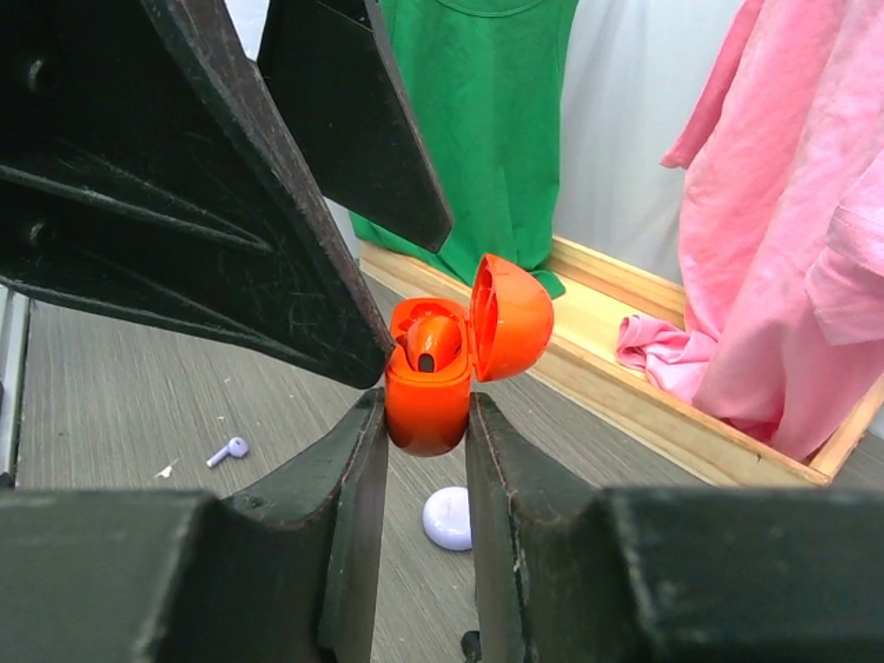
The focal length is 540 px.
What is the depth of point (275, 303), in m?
0.111
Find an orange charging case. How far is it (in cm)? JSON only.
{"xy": [444, 344], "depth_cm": 12.9}
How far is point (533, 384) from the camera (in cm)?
55.0
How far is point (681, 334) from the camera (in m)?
0.587
